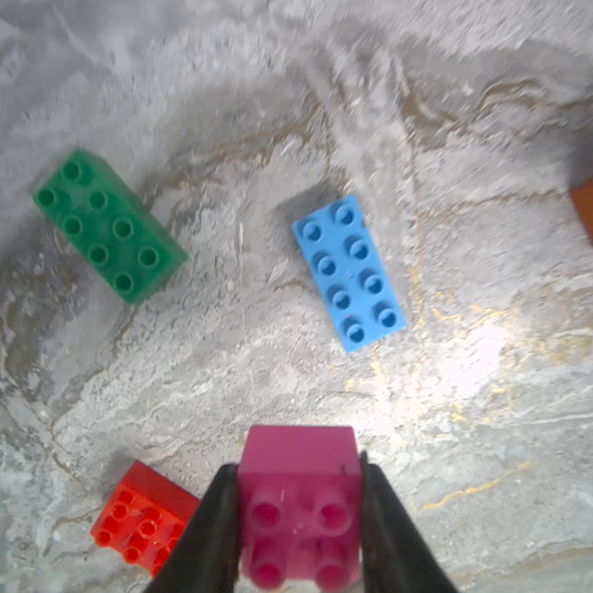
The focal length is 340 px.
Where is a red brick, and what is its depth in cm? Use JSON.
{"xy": [139, 518], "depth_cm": 17.2}
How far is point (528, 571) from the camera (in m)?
0.20
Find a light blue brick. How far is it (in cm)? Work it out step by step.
Location: (349, 272)
Edge pixels: (321, 208), (379, 339)
Span in the image = sqrt((379 - 321)**2 + (339 - 208)**2) = 143 px
Real span ~ 6.3 cm
Distance = focal length * real span / span in the image = 340 * 6.3 / 143 = 15.0 cm
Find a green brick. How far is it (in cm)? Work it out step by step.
Location: (108, 226)
Edge pixels: (80, 252), (138, 199)
Span in the image = sqrt((138 - 80)**2 + (252 - 199)**2) = 79 px
Real span ~ 3.5 cm
Distance = focal length * real span / span in the image = 340 * 3.5 / 79 = 15.1 cm
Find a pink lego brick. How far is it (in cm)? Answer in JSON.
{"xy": [300, 505], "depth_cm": 8.1}
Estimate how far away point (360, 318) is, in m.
0.16
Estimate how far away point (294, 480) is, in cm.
8.0
